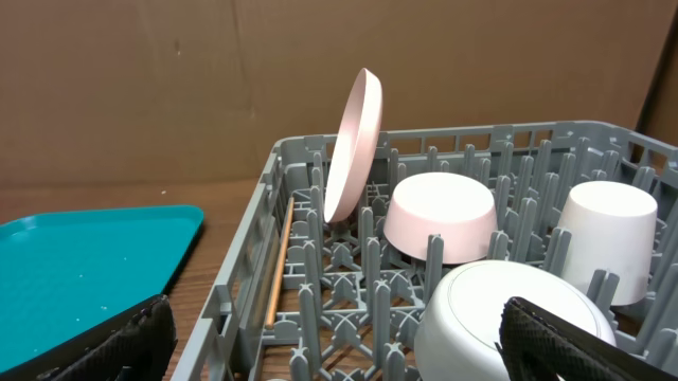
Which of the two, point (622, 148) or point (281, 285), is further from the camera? point (622, 148)
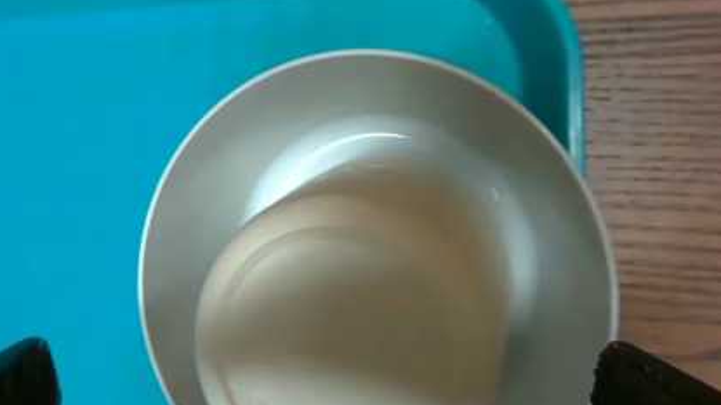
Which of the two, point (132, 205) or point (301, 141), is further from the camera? point (132, 205)
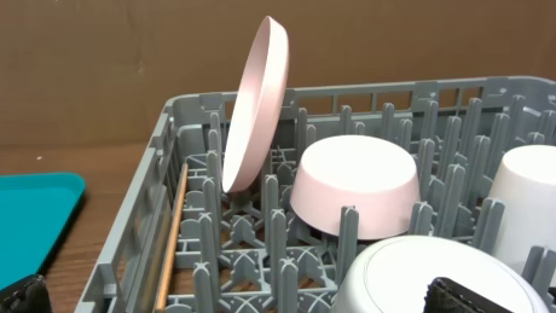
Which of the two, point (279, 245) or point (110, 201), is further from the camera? point (110, 201)
